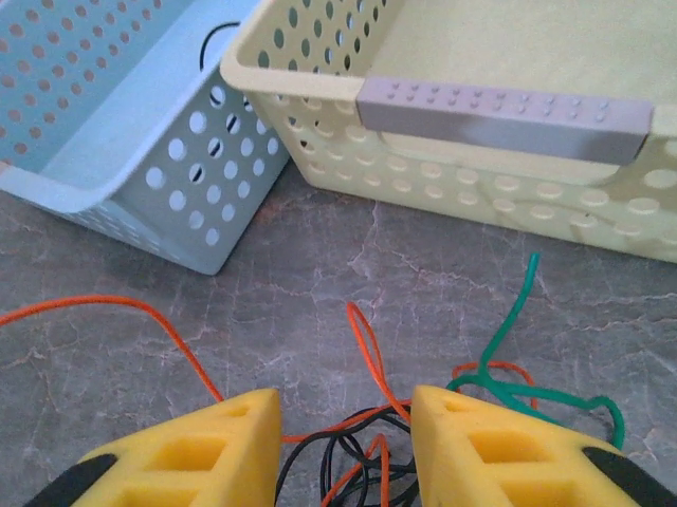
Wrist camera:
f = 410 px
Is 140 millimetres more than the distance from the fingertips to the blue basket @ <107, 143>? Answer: No
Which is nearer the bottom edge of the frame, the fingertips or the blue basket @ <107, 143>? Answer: The fingertips
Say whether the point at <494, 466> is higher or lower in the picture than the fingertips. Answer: Lower
